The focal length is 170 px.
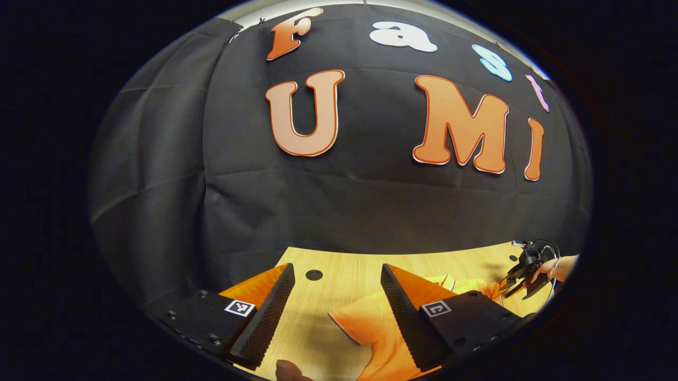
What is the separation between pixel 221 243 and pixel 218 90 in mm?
698

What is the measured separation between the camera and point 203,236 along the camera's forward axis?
50.1cm

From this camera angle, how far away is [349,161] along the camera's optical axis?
20.07 inches

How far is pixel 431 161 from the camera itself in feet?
1.481

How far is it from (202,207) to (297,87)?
1.995 ft

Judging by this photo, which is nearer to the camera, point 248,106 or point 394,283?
point 394,283

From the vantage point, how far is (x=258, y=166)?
22.12 inches

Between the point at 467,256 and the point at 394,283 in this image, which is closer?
the point at 394,283

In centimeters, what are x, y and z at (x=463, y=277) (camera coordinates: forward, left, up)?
(39.9, -43.0, -32.6)

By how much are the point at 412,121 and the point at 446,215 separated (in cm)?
38.1

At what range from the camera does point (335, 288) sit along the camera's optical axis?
1.419 feet

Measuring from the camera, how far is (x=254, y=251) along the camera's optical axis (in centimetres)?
62.4

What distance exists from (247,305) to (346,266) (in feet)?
1.709

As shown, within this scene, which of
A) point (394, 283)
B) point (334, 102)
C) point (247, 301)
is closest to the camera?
point (247, 301)

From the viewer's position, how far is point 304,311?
0.334 m

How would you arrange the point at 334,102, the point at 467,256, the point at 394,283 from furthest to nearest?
the point at 467,256 → the point at 334,102 → the point at 394,283

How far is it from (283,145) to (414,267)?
0.673 meters

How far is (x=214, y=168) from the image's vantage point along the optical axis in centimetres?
49.9

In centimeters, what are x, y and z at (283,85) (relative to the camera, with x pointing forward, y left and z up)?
(45.7, 19.4, 43.4)

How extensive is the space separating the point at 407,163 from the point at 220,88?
2.453 ft

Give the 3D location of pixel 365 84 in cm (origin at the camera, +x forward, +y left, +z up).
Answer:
(40.2, -8.0, 37.2)

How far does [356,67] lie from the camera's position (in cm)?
38.0
